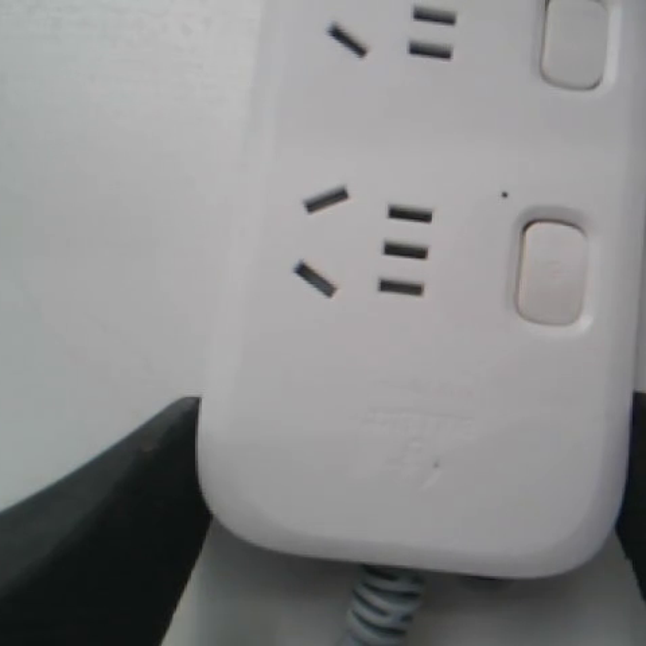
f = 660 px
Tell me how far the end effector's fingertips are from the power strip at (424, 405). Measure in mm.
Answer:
about 21 millimeters
